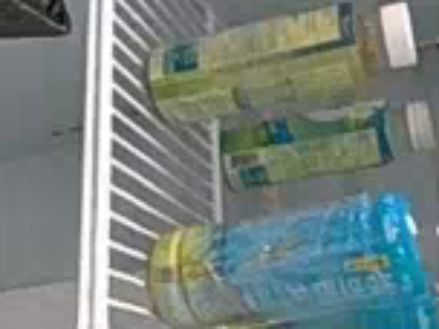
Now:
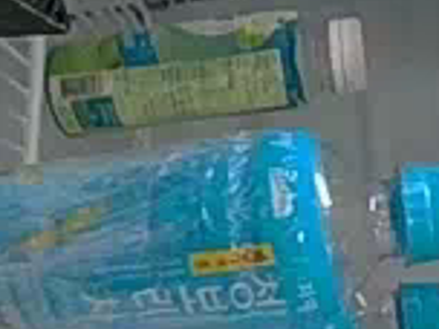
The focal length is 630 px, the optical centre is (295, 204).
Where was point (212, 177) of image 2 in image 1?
[353, 220]
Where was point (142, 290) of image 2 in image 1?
[319, 282]
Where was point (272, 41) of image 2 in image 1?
[369, 123]
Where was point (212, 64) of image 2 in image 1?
[329, 141]
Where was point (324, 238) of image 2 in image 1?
[414, 251]
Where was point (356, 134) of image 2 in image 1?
[431, 170]
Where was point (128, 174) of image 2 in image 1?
[309, 220]
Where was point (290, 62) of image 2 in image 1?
[382, 135]
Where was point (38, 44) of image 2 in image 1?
[215, 134]
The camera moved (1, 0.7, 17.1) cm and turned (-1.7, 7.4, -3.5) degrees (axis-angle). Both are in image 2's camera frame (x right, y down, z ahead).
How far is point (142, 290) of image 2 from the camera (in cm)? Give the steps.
In image 1: (319, 282)
Lens distortion: small
With the camera's turn undone = (319, 282) rotated by (1.7, -7.4, 3.5) degrees = (233, 262)
Disparity in x = 233 - 142 = 91 px
Pixels from centre = 233 - 295 = -62 px
Depth = (focal length * move right - pixels from centre * move ahead) / disparity = (630 * 1 - (-62) * 17.1) / 91 = (630 - (-1060.2)) / 91 = 1690.2 / 91 = 18.6 cm
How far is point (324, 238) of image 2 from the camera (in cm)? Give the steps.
In image 1: (414, 251)
Lens distortion: small
With the camera's turn undone = (414, 251) rotated by (1.7, -7.4, 3.5) degrees = (329, 236)
Disparity in x = 329 - 324 = 5 px, too small to triangulate
Depth: about 18.6 cm
